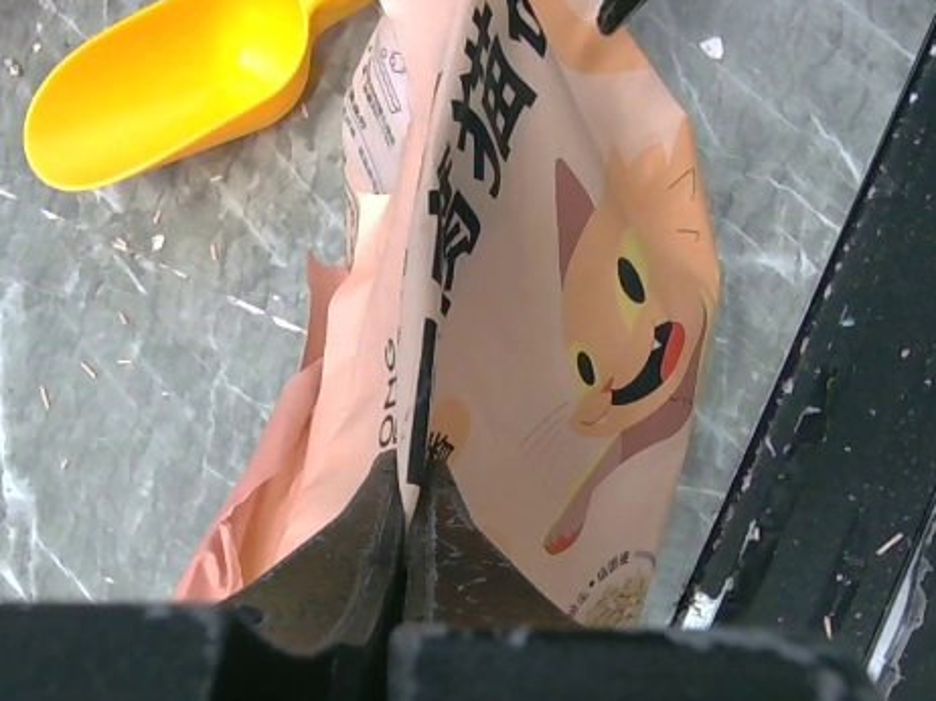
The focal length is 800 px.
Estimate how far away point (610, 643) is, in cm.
3.3
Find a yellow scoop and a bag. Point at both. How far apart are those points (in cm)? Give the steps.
Yellow scoop: at (207, 67), depth ≈ 32.3 cm
Bag: at (509, 331), depth ≈ 15.8 cm
Difference across the image ≈ 16.2 cm
Depth difference = 32.3 − 15.8 = 16.5 cm
Total distance = √(difference across the image² + depth difference²) = √(16.2² + 16.5²) = 23.1 cm
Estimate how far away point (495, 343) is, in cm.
15.5
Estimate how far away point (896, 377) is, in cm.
28.3
